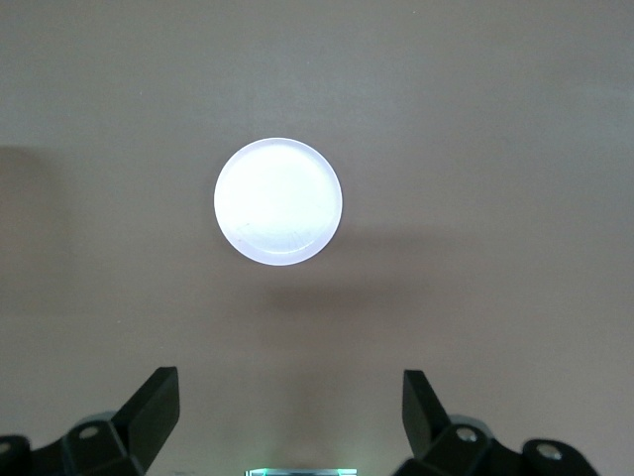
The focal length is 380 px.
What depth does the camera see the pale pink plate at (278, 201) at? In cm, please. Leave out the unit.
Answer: 56.9
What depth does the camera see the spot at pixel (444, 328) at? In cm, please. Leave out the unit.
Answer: 61.2
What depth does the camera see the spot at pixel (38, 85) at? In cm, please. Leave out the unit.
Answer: 53.7
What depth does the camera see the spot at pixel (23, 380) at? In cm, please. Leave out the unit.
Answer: 62.5
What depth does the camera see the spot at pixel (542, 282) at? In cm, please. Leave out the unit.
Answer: 59.9
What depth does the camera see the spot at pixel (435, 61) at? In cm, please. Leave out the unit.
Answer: 53.5
